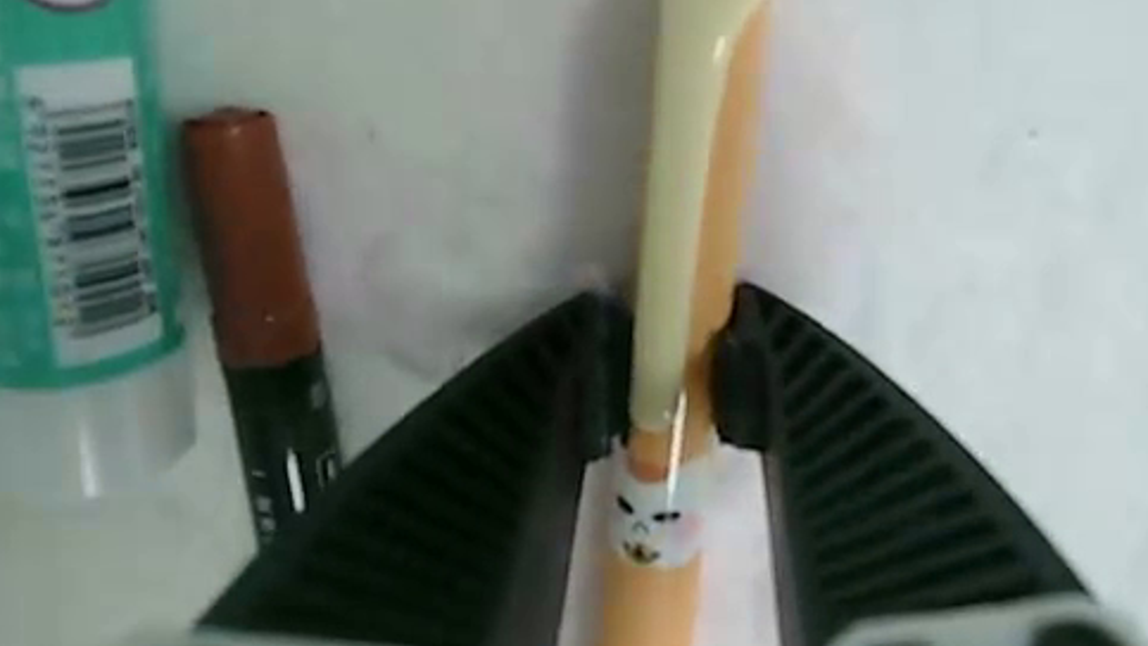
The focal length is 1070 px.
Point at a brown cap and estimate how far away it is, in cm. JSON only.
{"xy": [255, 293], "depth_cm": 11.9}
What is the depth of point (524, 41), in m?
0.12
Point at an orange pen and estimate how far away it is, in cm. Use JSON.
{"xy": [688, 96], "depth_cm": 12.0}
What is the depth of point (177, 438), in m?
0.11
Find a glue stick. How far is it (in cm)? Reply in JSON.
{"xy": [58, 96], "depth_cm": 9.5}
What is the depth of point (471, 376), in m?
0.11
